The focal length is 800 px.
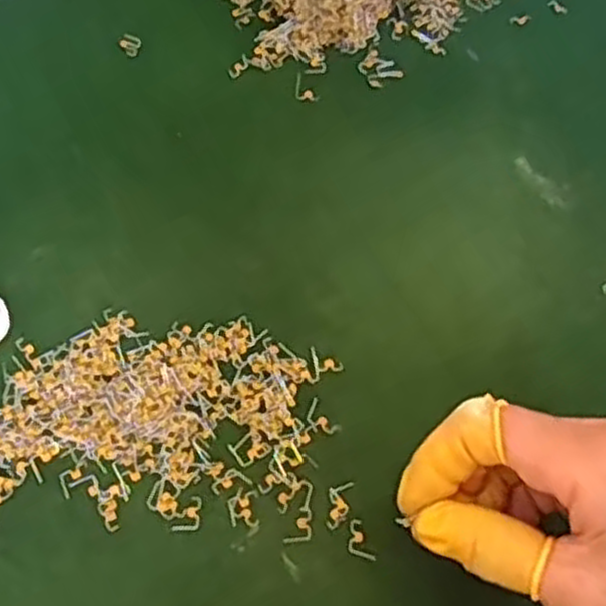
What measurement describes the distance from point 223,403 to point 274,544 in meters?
0.057

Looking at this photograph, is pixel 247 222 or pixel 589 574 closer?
pixel 589 574

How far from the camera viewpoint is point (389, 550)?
316mm

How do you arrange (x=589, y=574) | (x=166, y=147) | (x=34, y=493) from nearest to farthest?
(x=589, y=574), (x=34, y=493), (x=166, y=147)

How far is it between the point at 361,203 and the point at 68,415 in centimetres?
16.6

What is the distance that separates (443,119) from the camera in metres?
0.410

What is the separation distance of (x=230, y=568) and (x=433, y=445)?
0.297 ft

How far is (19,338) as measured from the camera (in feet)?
1.077

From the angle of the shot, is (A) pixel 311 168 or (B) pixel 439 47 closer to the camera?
(A) pixel 311 168

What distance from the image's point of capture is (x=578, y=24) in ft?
1.473

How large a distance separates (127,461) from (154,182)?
131 millimetres

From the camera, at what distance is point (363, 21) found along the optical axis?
412 millimetres

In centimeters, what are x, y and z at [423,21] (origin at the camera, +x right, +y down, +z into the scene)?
(6.5, -15.4, 43.3)

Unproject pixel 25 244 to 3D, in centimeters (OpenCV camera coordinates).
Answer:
(-12.5, -2.6, 34.8)

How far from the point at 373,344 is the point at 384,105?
0.429ft

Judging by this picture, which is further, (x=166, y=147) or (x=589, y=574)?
(x=166, y=147)

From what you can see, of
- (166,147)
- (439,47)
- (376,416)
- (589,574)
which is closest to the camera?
(589,574)

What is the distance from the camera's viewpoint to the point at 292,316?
0.351 m

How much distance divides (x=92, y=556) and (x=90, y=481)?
2.7 cm

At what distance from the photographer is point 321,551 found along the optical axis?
31.2 centimetres

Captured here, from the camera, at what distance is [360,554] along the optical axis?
31.4 centimetres

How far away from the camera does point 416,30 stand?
430 millimetres

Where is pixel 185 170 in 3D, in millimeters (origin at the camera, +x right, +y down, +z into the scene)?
(-56, -63, 374)
